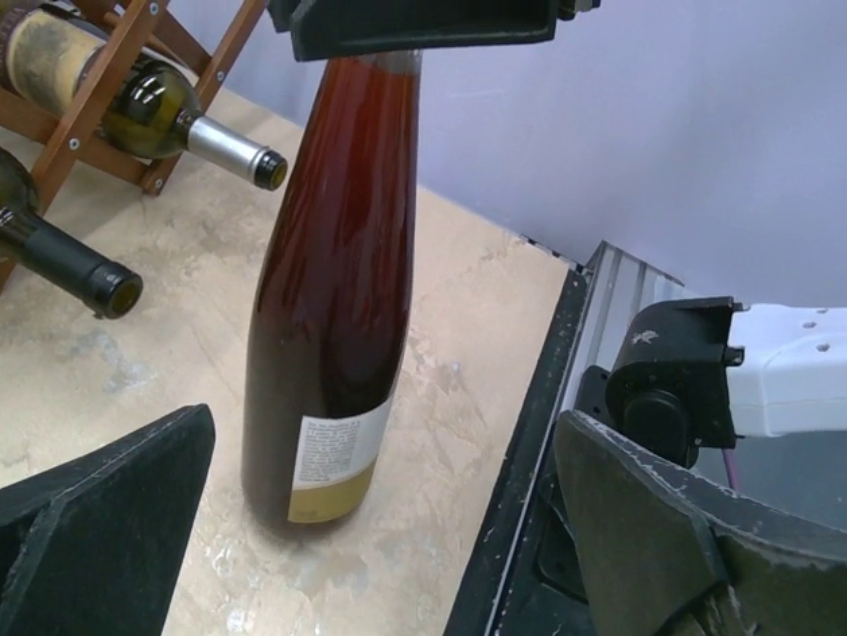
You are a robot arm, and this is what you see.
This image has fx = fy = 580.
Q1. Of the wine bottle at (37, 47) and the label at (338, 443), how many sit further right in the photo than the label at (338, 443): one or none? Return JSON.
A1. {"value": "none"}

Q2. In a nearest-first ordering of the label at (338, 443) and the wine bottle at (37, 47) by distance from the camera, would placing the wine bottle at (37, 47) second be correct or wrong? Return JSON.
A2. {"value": "correct"}

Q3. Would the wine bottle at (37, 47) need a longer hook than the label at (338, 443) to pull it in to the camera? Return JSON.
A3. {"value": "yes"}

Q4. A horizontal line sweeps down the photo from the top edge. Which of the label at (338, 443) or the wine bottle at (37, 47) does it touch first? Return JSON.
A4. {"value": "the wine bottle"}

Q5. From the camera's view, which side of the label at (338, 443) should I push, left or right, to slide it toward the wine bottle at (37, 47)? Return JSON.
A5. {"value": "right"}

